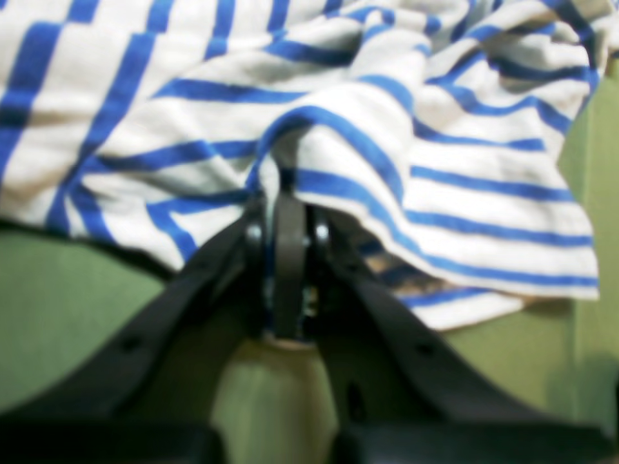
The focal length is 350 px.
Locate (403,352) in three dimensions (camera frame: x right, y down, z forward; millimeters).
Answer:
(16, 21, 63)

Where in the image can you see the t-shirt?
(218, 109)

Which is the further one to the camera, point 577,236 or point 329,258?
point 577,236

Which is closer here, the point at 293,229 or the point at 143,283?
the point at 293,229

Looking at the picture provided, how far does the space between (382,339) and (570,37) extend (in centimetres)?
18.4

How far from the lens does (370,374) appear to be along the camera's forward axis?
0.07 metres

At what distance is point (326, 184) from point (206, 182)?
0.04 m

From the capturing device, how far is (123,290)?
125 millimetres

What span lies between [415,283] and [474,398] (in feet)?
0.26

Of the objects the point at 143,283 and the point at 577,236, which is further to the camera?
the point at 577,236

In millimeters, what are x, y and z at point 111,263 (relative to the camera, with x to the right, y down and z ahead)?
(-74, 12, 125)

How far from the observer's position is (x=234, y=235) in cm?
9.1

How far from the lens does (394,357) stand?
62 millimetres

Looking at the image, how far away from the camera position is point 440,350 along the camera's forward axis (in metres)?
0.06

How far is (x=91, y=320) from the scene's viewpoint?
0.12 metres

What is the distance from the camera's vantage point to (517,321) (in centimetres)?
15.7

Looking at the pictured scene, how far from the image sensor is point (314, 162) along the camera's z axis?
0.10 meters

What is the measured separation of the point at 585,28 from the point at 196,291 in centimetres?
21.1
